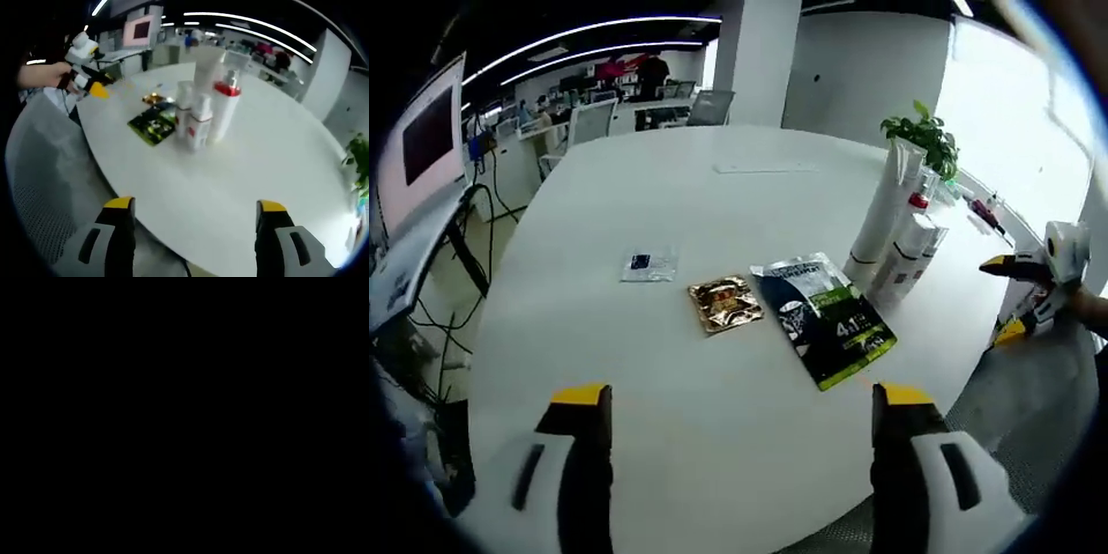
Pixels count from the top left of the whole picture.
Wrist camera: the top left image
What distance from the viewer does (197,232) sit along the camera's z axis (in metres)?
0.14

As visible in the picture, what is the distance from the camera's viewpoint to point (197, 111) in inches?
6.91

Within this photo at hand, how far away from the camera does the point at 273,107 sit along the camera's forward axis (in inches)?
18.33

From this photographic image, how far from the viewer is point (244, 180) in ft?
0.69

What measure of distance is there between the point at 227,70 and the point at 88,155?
13.27 inches

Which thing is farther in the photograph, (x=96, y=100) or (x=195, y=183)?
(x=96, y=100)

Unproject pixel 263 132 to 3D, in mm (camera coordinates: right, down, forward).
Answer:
(213, -35, 317)

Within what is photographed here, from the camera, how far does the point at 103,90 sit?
193 mm

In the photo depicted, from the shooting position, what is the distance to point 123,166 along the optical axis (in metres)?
0.20

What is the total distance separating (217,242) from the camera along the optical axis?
13.5 cm

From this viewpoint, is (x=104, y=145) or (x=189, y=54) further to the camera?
(x=189, y=54)

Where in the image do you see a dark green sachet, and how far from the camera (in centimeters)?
[151,125], 27.5 centimeters

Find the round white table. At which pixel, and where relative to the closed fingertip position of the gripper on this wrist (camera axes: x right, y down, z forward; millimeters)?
(277,167), offset (193, 1, 110)

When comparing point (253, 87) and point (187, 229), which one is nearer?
point (187, 229)

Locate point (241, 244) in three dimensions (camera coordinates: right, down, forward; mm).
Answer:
(78, 157, 132)

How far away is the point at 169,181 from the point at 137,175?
0.06 meters

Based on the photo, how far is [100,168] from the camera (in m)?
0.19

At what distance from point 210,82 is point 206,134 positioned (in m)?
0.09

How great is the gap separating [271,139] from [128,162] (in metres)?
0.37
